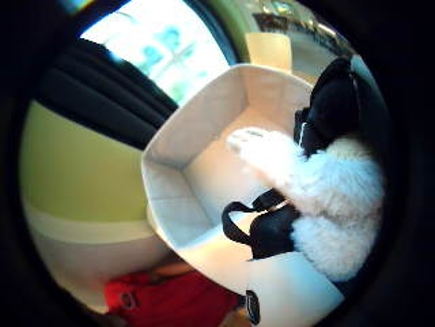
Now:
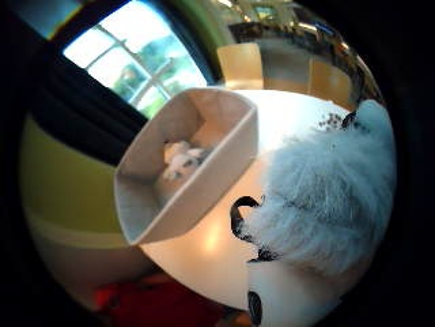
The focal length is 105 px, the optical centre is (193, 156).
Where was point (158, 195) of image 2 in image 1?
[192, 184]
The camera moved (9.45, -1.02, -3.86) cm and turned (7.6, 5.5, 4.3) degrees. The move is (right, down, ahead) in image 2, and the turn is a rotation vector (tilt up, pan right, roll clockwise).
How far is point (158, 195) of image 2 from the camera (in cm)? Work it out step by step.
Same point in image 1: (192, 184)
Lens distortion: small
With the camera's turn undone = (192, 184) rotated by (-7.6, -5.5, -4.3) degrees = (184, 200)
Shift in x = 184 − 158 = 26 px
Pixels from centre = 184 − 193 = -9 px
Depth = (focal length × move right − pixels from centre × move ahead) ÷ shift = (105 × 9.45 − (-9) × (-3.86)) ÷ 26 = (992.25 − 34.74) ÷ 26 = 957.51 ÷ 26 = 36.8 cm
